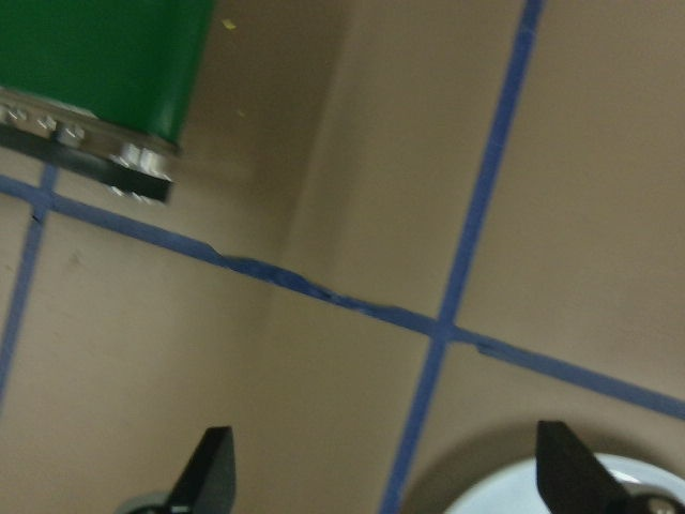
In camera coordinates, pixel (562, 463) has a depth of 13 cm.
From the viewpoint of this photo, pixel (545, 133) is 26 cm away.
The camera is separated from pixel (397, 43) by 27 cm.
